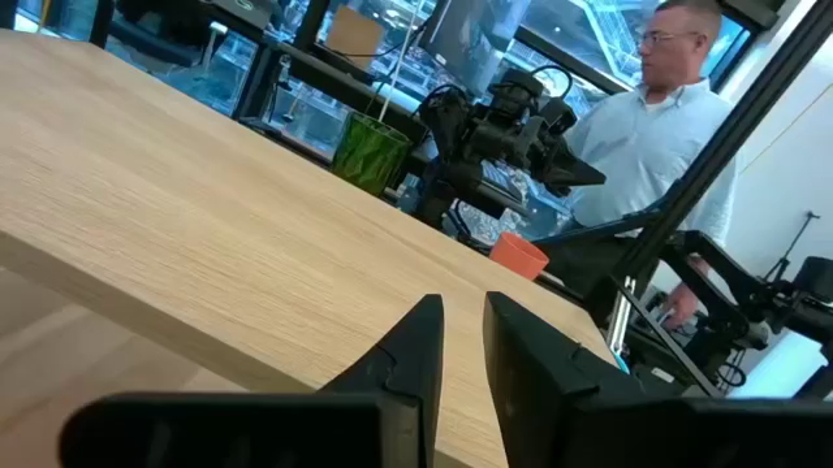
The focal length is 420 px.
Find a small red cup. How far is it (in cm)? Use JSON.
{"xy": [516, 254], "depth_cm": 57.9}
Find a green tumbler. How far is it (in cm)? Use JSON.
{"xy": [371, 150], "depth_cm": 59.2}
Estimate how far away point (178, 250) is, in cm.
14.3
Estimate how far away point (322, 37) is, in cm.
119.7
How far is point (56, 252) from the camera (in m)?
0.116
